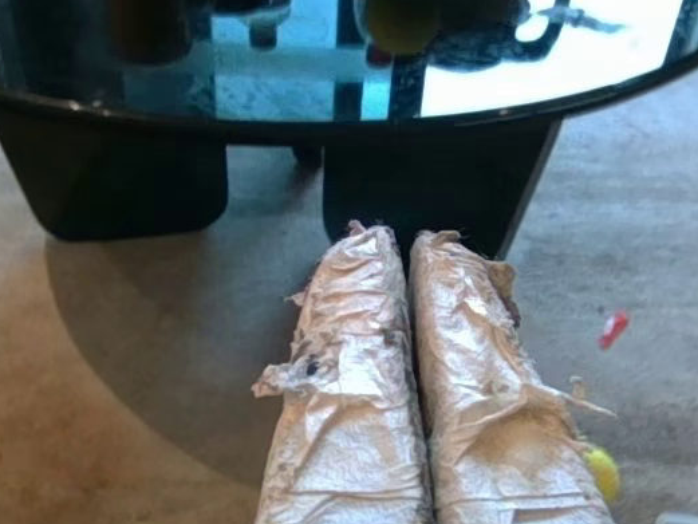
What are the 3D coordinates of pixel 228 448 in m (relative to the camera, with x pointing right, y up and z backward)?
(-0.128, -0.196, -0.891)

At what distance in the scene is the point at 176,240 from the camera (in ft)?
3.745

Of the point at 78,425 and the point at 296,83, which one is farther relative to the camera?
the point at 78,425

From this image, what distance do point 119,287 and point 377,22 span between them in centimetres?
54.5

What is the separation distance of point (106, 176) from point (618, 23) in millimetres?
633

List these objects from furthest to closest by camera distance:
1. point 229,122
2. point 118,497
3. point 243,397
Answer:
point 243,397 > point 118,497 > point 229,122

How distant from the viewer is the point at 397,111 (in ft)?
1.879

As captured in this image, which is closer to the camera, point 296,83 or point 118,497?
point 296,83

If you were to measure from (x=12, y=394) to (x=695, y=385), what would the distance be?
773mm

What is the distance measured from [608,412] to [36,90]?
26.84 inches

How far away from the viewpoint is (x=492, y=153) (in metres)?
0.848

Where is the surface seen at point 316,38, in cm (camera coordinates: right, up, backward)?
(-2.5, 16.6, -65.0)

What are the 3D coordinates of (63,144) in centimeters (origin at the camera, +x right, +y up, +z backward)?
(-33.5, 13.7, -100.4)

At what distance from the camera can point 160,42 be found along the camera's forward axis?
2.078 feet

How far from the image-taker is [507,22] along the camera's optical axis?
68.6 cm

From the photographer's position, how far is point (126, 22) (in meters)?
0.655

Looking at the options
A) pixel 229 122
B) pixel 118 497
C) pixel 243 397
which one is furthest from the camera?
pixel 243 397

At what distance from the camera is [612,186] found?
128.3cm

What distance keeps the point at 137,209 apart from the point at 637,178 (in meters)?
0.730

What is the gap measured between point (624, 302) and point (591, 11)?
48.1cm

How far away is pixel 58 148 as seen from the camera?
1010mm

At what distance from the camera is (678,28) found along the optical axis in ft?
2.266
